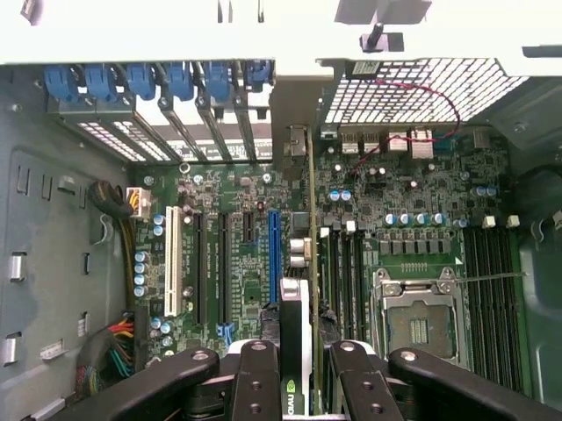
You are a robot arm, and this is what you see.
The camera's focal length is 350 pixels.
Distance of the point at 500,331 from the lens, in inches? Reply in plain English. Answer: The camera is separated from the point at 500,331 by 12.5 in.
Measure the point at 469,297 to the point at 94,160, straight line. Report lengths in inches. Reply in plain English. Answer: Going straight from the point at 469,297 to the point at 94,160 covers 13.8 in.
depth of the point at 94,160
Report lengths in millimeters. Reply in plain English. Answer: The point at 94,160 sits 271 mm from the camera.
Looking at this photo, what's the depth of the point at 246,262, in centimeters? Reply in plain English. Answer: From the viewpoint of this photo, the point at 246,262 is 32.5 cm away.
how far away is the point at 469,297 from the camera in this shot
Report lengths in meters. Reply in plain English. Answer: Looking through the camera, the point at 469,297 is about 0.324 m away.
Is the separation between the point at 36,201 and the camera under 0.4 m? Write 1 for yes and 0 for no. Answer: 1
